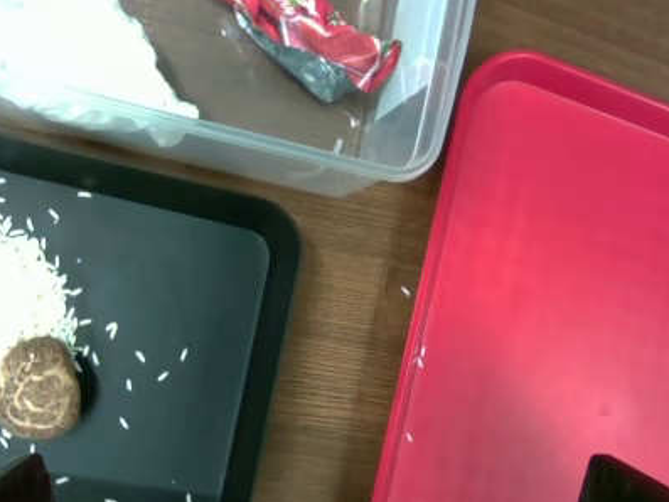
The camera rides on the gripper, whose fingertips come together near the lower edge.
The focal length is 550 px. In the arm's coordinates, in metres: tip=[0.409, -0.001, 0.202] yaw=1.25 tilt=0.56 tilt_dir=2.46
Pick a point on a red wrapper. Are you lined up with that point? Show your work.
Red wrapper: at (341, 61)
Spot straight below the gripper: (233, 375)
Offset right in the picture ~ 0.050 m
Offset up in the picture ~ 0.166 m
Picture right, in the arm's axes = (cos(yaw), sin(yaw)) = (cos(1.25), sin(1.25)) = (0.315, 0.949)
Picture up, in the arm's axes = (-sin(yaw), cos(yaw)) = (-0.949, 0.315)
Move = offset right * picture right + offset up * picture up = 0.050 * (0.315, 0.949) + 0.166 * (-0.949, 0.315) = (-0.142, 0.100) m
Goal = tip + move = (0.409, -0.001) + (-0.142, 0.100) = (0.267, 0.099) m
Length of the move = sqrt((-0.142)**2 + 0.100**2) = 0.174 m
Lined up (within 0.02 m)? 0.174 >= 0.02, so no
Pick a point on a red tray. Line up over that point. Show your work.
Red tray: at (614, 327)
Spot straight below the gripper: (233, 375)
Offset right in the picture ~ 0.248 m
Offset up in the picture ~ 0.029 m
Picture right, in the arm's axes = (cos(yaw), sin(yaw)) = (cos(1.25), sin(1.25)) = (0.315, 0.949)
Picture up, in the arm's axes = (-sin(yaw), cos(yaw)) = (-0.949, 0.315)
Move = offset right * picture right + offset up * picture up = 0.248 * (0.315, 0.949) + 0.029 * (-0.949, 0.315) = (0.051, 0.244) m
Goal = tip + move = (0.409, -0.001) + (0.051, 0.244) = (0.460, 0.243) m
Length of the move = sqrt(0.051**2 + 0.244**2) = 0.249 m
Lined up already (within 0.02 m)? 0.249 >= 0.02, so no
